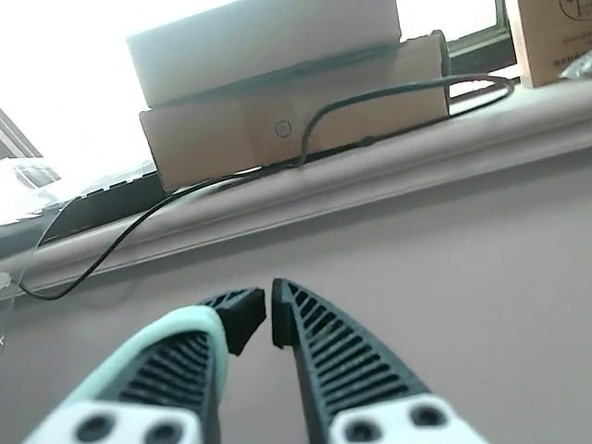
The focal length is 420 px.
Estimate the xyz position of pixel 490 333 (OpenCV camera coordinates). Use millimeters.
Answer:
(153, 92, 348)

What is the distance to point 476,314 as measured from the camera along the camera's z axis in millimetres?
347

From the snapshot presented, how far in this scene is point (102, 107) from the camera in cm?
61.9

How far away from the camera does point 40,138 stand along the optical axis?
63.9cm

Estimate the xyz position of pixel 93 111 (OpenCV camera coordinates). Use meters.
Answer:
(-0.315, -0.165, 0.622)

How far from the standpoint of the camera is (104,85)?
1.971 ft

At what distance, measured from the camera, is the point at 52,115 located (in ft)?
2.05

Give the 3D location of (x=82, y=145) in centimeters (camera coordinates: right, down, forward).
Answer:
(-34.6, -11.9, 64.8)

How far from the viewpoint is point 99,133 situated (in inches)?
25.11

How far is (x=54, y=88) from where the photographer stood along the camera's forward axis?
1.978 feet

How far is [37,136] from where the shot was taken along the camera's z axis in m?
0.64

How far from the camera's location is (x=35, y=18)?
1.743ft
